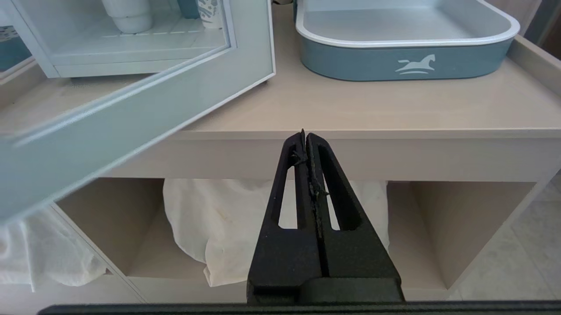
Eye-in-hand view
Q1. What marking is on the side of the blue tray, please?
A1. A white horse silhouette

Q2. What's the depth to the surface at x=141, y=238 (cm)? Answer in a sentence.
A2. It's roughly 80.3 centimeters from the lens.

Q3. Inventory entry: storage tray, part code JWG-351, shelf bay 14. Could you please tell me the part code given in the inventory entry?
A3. The part code is JWG-351.

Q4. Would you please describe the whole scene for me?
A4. A black two-fingered gripper points towards a pale worktop, with an open white door on the left revealing some cups inside. A tray, blue on the outside and whitish within, sits at the upper right of the worktop. Below are open compartments, with white cloth in some of them.

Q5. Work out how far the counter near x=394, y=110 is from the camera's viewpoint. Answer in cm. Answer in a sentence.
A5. The counter near x=394, y=110 sits about 38.2 centimeters away.

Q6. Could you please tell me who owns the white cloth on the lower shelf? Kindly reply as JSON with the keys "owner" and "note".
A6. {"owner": null, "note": "The photo can't show who owns the cloth, so I can't tell."}

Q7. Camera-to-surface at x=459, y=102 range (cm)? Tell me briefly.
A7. Somewhere near 38.6 centimeters.

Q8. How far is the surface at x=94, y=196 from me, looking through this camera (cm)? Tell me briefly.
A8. About 63.0 centimeters from the camera.

